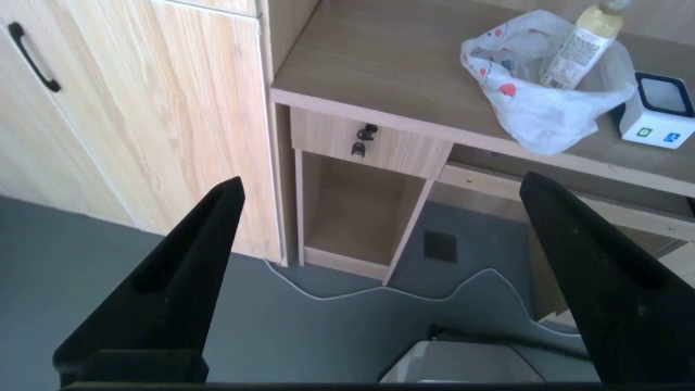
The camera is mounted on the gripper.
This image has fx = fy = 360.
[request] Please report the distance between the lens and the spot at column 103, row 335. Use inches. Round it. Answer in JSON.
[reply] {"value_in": 3}
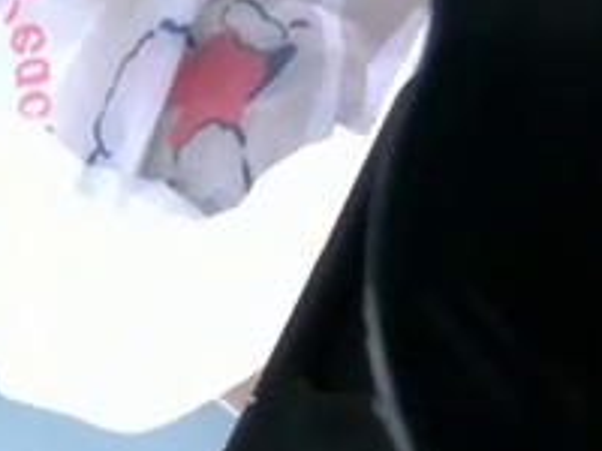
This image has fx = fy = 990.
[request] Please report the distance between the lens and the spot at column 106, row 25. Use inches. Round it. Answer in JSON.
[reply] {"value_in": 15}
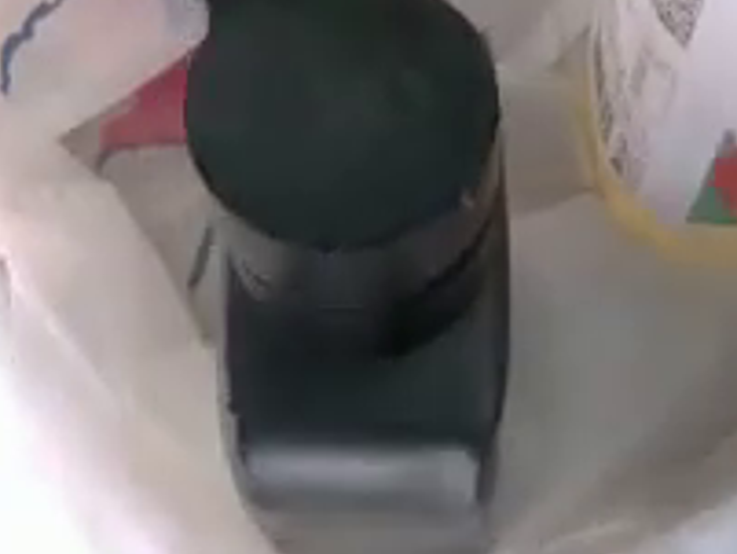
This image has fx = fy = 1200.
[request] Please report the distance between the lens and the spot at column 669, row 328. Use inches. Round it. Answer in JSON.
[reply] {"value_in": 9}
